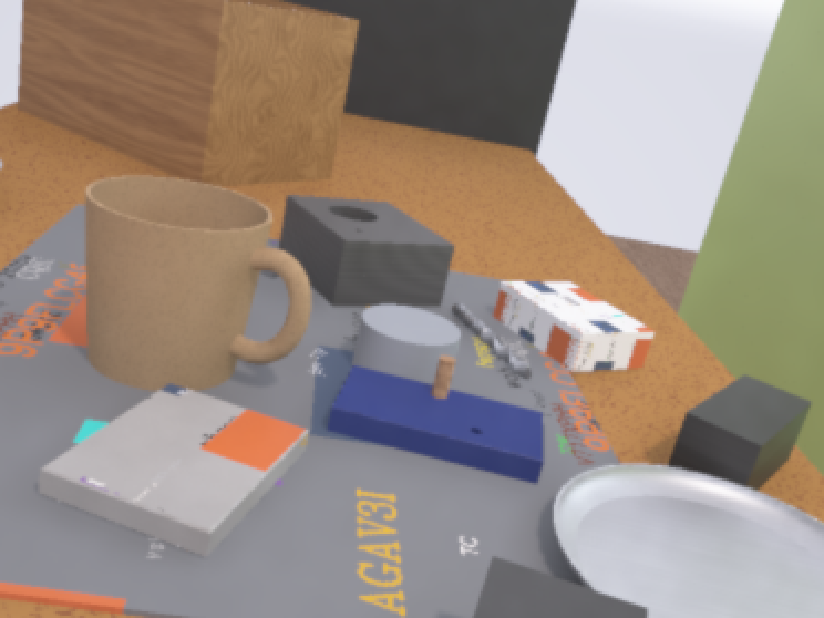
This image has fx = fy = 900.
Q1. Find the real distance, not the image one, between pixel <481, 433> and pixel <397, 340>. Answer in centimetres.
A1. 6.6

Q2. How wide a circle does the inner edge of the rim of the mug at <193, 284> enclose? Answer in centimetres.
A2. 7.6

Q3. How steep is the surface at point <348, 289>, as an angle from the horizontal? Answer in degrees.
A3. 89

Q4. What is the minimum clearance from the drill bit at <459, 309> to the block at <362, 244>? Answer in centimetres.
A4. 1.1

